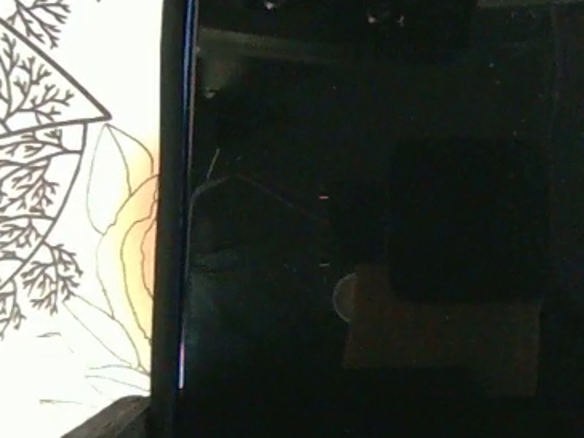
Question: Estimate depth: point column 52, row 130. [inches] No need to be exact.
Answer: 4in

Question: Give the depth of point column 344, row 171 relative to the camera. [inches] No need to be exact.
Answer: 4in

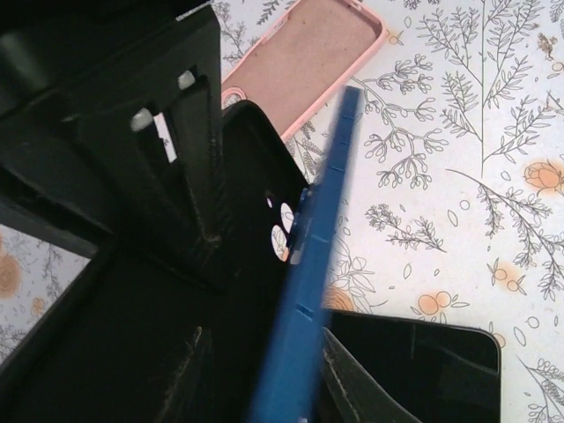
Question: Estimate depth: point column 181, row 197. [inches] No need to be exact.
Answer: 4in

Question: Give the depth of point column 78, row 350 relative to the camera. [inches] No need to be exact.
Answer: 3in

